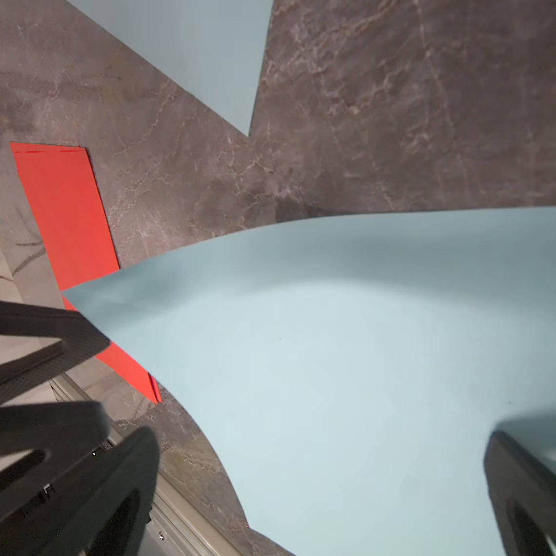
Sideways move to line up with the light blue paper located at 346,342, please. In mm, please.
right 9 millimetres

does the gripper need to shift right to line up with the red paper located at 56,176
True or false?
false

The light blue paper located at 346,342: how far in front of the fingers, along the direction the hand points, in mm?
28 millimetres

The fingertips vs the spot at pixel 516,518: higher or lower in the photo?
higher

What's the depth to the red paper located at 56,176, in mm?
255 millimetres

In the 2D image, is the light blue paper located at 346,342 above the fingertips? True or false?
true

